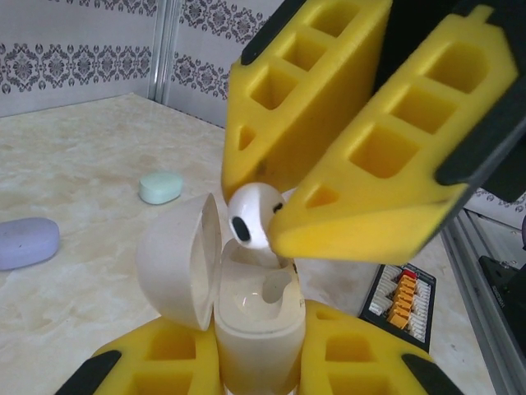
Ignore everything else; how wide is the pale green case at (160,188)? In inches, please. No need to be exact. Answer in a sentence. I'd say 2 in.
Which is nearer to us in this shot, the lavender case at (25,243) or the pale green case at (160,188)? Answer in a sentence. Pretty sure it's the lavender case.
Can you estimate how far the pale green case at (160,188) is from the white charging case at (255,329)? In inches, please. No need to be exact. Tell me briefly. 14 in or so.
